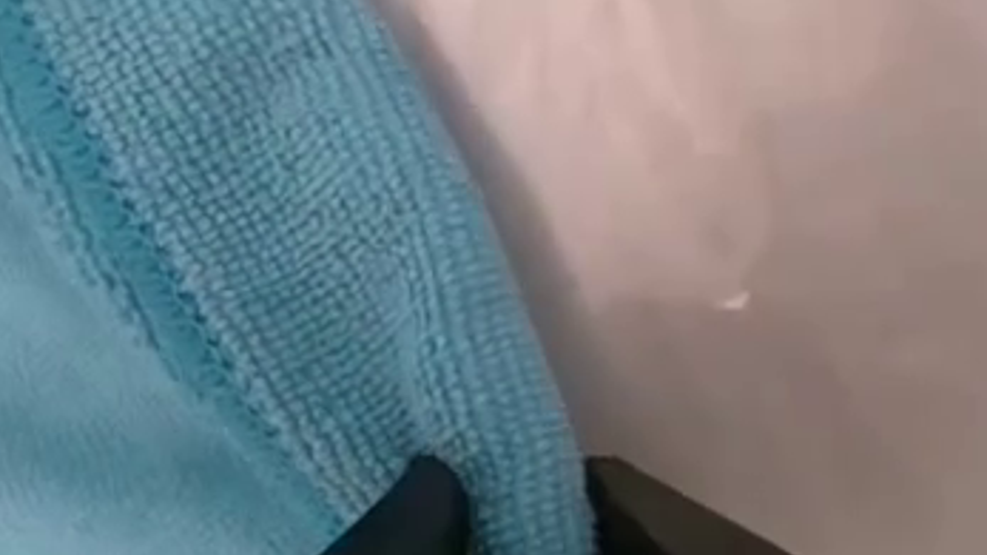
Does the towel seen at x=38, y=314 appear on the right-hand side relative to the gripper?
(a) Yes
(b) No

b

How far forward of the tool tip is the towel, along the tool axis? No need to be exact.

4 cm

